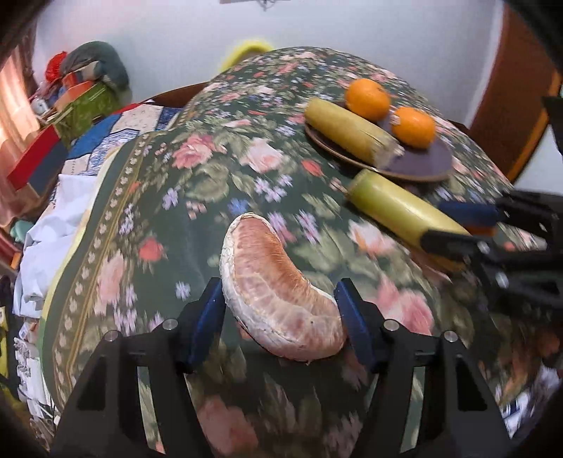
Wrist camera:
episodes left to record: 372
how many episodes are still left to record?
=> there are 372 episodes left to record.
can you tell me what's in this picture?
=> black gripper fingers reach toward a pinkish, pale-skinned piece that looks like peeled fruit on a flowered cloth, with a plate, orange fruits and yellowish long pieces behind it.
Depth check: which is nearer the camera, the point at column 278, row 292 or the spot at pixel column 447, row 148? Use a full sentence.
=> In this photo, of the point at column 278, row 292 and the spot at pixel column 447, row 148, the one closer to the camera is the point at column 278, row 292.
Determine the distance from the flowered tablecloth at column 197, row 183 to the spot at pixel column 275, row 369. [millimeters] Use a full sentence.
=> The flowered tablecloth at column 197, row 183 and the spot at pixel column 275, row 369 are 142 mm apart.
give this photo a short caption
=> robot grippers at a floral-covered table
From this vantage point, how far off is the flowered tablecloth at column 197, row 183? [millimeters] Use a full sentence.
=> The flowered tablecloth at column 197, row 183 sits 162 mm from the camera.
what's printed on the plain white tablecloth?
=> the tablecloth isn't plain white, it's dark green with a flower print.
